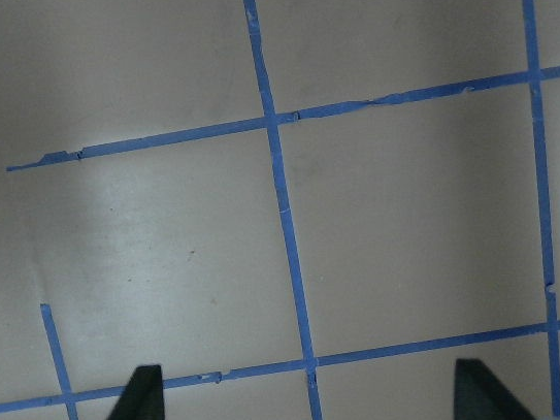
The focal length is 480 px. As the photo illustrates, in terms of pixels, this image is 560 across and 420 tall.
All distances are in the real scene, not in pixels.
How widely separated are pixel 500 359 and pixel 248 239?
277 mm

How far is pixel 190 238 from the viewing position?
0.458 meters

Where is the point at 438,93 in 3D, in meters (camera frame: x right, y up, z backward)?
(0.143, 0.105, -0.433)

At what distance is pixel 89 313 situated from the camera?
1.546ft

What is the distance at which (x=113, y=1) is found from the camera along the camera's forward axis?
417 millimetres

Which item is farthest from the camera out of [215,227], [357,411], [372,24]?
[357,411]

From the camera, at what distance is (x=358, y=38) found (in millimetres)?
424

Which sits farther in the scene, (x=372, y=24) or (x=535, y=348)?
(x=535, y=348)

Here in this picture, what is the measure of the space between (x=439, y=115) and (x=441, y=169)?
0.050m

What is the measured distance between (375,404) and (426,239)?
17.6 cm

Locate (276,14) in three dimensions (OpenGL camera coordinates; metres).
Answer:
(-0.003, 0.172, -0.420)

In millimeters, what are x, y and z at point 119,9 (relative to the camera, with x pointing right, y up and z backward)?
(-142, 177, -418)

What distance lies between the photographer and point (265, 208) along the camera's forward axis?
45.2 centimetres

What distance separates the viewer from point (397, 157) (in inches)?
17.46

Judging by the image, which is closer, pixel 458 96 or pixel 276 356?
pixel 458 96

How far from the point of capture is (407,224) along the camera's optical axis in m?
0.456

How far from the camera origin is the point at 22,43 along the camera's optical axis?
0.423m

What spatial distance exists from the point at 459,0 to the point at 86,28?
1.083 feet

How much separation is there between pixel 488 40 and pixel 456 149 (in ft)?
0.322

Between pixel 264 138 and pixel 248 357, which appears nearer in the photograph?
pixel 264 138

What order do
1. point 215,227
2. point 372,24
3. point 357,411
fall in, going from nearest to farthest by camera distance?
point 372,24 < point 215,227 < point 357,411

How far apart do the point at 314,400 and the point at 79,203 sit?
0.302m

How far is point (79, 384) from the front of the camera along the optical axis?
1.592 ft
